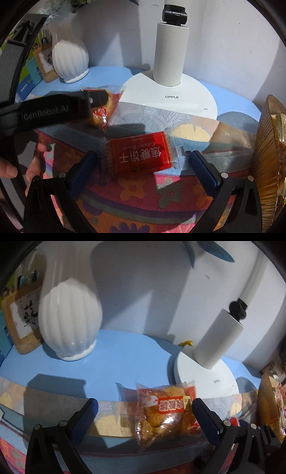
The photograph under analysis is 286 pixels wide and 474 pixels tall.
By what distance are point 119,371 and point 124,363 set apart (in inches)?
0.70

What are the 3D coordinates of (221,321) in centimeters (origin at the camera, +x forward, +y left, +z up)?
(12.0, -11.2, 6.6)

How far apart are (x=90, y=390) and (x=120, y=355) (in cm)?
7.3

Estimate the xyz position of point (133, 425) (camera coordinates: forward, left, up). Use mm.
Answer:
(106, 11, -63)

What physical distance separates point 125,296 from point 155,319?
71 millimetres

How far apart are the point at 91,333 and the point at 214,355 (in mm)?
185

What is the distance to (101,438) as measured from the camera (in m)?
0.088

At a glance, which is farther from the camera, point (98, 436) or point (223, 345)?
point (223, 345)

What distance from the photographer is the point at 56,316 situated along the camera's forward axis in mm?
75

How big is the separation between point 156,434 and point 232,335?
6.37 inches

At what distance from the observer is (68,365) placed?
135 mm

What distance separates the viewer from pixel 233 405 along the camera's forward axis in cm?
13.4

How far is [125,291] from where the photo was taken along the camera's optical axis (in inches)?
5.85

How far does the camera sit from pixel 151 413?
9.7cm

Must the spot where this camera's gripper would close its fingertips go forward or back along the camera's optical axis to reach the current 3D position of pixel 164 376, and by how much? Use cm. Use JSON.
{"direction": "forward", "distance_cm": 3.3}

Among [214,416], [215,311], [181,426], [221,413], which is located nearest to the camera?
[214,416]

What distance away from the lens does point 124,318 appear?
19.0 centimetres

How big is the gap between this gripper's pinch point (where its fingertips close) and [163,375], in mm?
51

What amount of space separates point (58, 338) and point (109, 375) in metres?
0.084

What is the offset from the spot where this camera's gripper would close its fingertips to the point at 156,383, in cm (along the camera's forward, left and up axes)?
(2.3, -1.8, 1.1)

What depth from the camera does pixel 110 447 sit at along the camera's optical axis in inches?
3.22

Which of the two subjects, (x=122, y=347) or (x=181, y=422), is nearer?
(x=181, y=422)

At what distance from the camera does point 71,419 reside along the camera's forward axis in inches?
2.58

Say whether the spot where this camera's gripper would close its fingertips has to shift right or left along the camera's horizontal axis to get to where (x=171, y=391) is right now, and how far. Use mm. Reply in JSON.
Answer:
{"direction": "right", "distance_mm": 29}

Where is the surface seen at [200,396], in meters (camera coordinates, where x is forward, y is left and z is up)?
(0.131, -0.076, -0.040)

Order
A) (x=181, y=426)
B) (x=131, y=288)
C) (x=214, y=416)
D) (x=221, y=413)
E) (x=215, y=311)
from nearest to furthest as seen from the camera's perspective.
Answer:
(x=214, y=416) < (x=181, y=426) < (x=221, y=413) < (x=131, y=288) < (x=215, y=311)

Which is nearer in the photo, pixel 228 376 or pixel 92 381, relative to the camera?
pixel 92 381
